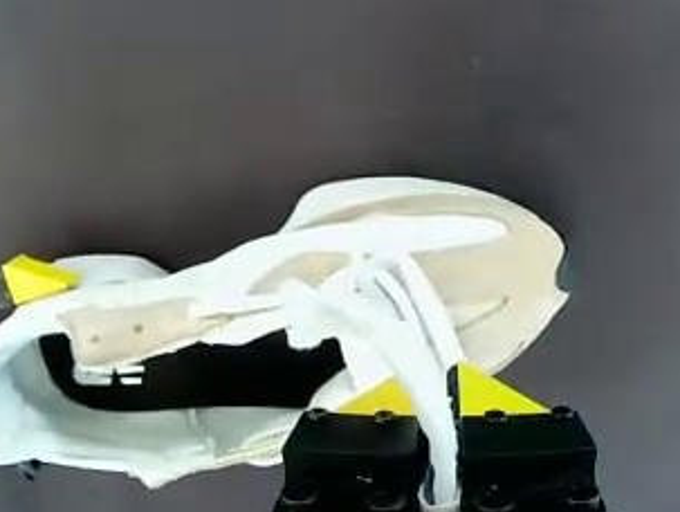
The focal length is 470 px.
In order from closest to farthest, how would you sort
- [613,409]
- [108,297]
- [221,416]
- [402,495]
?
[402,495] → [108,297] → [221,416] → [613,409]

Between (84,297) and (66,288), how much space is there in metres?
0.012

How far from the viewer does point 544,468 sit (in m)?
0.073

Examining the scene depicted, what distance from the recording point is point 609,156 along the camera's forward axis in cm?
21.4

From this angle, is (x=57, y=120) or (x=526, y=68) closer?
(x=526, y=68)

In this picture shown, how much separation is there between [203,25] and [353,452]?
226mm

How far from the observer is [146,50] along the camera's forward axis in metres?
0.232

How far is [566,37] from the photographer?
204 mm

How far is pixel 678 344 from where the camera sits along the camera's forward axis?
229mm

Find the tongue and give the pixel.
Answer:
(400, 324)

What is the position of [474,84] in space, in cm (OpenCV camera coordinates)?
(6.5, -8.5, 21.6)

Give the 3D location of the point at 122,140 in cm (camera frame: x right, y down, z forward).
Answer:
(-12.6, -6.0, 24.3)

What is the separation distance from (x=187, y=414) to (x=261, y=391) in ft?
0.162

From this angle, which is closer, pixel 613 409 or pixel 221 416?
pixel 221 416

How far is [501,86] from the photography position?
214mm

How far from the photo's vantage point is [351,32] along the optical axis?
0.218 m

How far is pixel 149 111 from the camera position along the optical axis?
9.37 inches

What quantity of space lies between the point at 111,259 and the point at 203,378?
8.6cm
